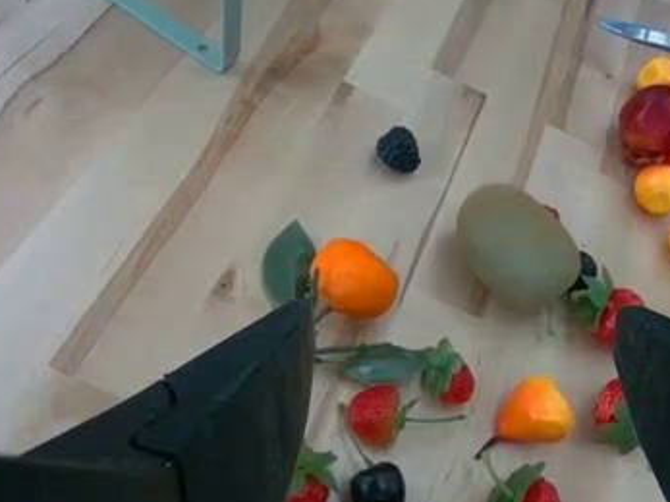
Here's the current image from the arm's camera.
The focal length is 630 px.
[request] Return the name of the smaller real object: the orange at (356, 275) or the kiwi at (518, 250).
[reply] orange
[request] For the red apple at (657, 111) to end up at the leaf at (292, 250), does it shift right or left?
[reply] left
[request] Judging by the image, which way, down or up, should the red apple go to reach the kiwi?
[reply] down
[request] Looking at the picture, is the leaf down or up from the red apple? Just say which.
[reply] down
[request] To drag the red apple across to the orange at (356, 275), does it go up or down in the image?
[reply] down
[request] Would a person carrying the red apple over to the orange at (356, 275) have to move it toward the right or the left side of the photo?
[reply] left
[request] Picture the camera frozen in place: which way must the kiwi move to reach the horizontal centre of the image?
[reply] left
